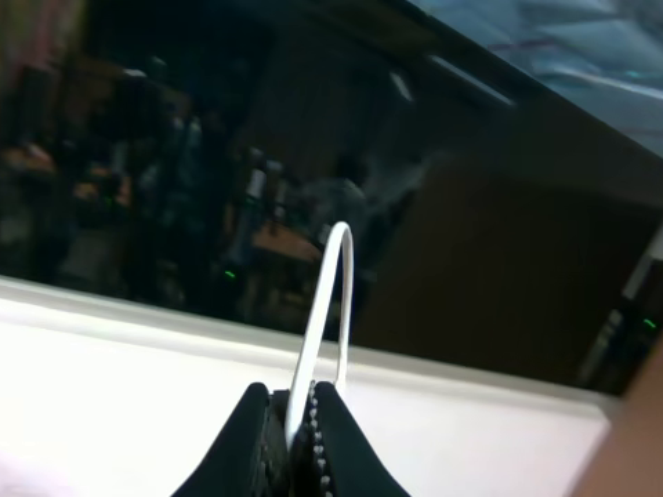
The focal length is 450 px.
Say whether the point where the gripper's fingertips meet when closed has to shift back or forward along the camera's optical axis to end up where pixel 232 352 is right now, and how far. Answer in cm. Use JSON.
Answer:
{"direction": "forward", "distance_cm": 43.8}

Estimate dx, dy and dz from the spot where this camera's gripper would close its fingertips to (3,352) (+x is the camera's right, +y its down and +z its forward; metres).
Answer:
(-0.324, 0.073, 0.330)

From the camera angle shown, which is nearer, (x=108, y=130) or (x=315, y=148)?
(x=108, y=130)

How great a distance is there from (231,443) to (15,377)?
0.497 meters

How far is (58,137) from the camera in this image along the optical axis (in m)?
0.462

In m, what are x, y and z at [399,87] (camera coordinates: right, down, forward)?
(0.088, -0.210, 0.595)

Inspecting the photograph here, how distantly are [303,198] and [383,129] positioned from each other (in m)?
0.141

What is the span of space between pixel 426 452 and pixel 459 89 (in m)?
0.551

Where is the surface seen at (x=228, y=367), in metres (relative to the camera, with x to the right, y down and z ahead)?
(-0.125, 0.145, 0.534)

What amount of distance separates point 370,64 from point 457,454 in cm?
62.4

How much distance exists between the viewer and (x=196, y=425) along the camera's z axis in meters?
0.539

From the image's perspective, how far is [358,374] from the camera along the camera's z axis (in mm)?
623

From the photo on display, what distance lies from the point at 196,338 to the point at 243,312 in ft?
0.338

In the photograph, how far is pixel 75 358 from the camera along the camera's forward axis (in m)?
0.456

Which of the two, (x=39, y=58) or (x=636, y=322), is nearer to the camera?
(x=39, y=58)

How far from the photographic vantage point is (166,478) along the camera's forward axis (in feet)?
1.793

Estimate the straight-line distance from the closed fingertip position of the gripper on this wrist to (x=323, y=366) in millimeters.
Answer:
518

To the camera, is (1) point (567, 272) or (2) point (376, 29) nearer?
(2) point (376, 29)

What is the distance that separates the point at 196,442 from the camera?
0.547m

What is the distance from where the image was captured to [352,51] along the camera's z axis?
0.558m

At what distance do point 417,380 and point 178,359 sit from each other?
35.6 centimetres

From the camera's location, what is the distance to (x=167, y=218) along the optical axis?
1.741 feet

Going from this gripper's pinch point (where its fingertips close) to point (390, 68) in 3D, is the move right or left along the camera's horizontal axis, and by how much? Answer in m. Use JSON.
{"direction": "right", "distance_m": 0.083}

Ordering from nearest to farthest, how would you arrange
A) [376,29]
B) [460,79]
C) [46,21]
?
[46,21], [376,29], [460,79]

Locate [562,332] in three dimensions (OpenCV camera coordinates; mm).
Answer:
(426, 155, 867)

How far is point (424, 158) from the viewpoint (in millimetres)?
642

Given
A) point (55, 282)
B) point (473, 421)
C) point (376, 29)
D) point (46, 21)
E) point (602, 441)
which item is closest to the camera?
point (46, 21)
